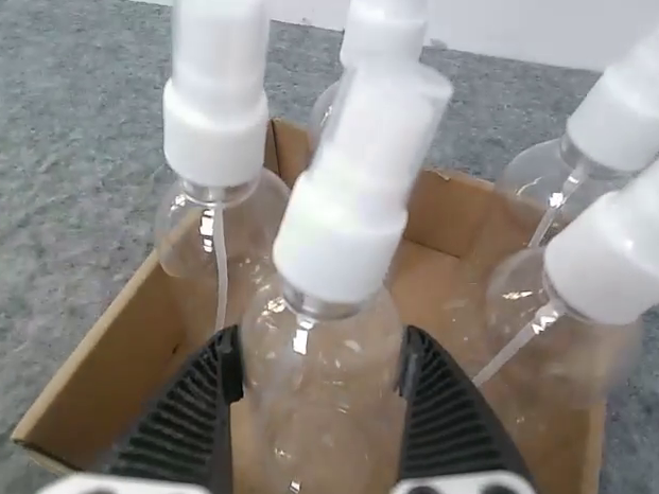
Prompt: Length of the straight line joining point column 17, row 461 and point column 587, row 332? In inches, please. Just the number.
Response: 7.8

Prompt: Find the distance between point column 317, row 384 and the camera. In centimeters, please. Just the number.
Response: 10.9

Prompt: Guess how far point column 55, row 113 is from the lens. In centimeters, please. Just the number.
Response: 30.2

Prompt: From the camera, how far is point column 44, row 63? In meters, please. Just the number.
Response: 0.334

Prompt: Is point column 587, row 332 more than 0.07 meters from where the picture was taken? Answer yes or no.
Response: Yes.

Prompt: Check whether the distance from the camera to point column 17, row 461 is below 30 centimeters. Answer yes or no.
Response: Yes.

